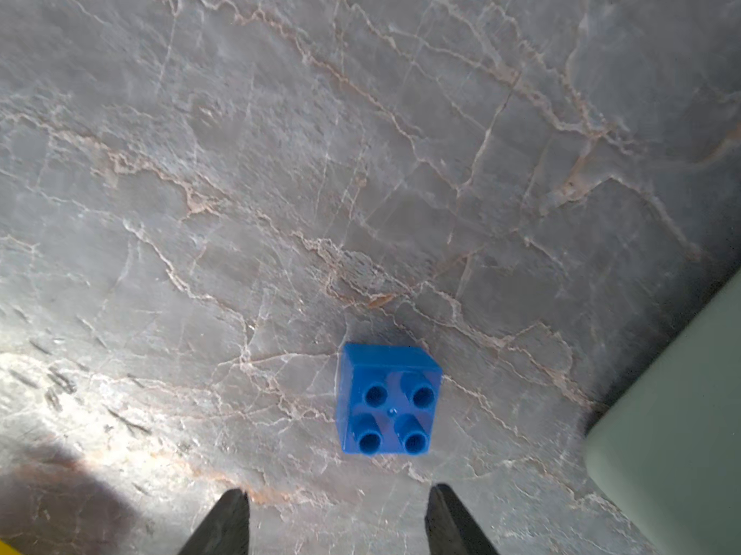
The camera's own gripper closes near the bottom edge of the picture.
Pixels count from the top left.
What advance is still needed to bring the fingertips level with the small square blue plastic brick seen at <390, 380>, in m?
roughly 0.037 meters
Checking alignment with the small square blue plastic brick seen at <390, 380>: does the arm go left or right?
right
